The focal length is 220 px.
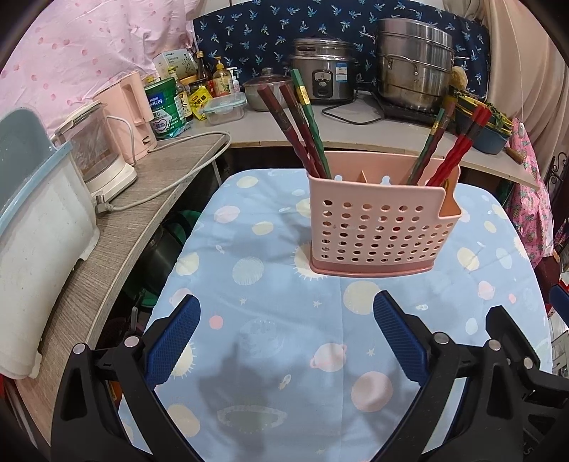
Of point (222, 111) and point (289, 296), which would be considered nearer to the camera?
point (289, 296)

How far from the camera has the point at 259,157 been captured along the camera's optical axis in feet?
1.985

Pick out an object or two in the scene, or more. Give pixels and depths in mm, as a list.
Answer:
- blue cloth (270, 320): 247 mm
- bright red chopsticks (456, 149): 147 mm
- pink basket (382, 222): 205 mm

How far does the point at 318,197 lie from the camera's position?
7.91 inches

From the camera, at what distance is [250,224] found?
36.2cm

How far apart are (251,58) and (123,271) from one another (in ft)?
3.506

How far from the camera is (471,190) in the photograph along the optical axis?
0.375 m

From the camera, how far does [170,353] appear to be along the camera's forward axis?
2.88 inches

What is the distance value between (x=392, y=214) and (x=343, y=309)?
127 mm

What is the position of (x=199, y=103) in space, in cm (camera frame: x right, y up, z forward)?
(-34.3, 50.8, 72.1)

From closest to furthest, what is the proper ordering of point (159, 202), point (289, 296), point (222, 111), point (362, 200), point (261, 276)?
point (362, 200) → point (289, 296) → point (261, 276) → point (159, 202) → point (222, 111)

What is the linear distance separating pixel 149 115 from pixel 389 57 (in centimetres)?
71.1

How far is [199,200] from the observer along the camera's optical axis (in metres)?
0.640

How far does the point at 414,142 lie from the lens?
1.551 feet

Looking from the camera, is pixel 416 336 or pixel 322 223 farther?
pixel 322 223

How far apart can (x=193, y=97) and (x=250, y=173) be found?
54.0 cm

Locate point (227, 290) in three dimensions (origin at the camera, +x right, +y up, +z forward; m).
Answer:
(-0.078, -0.080, 0.281)

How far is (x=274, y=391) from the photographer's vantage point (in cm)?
18.7
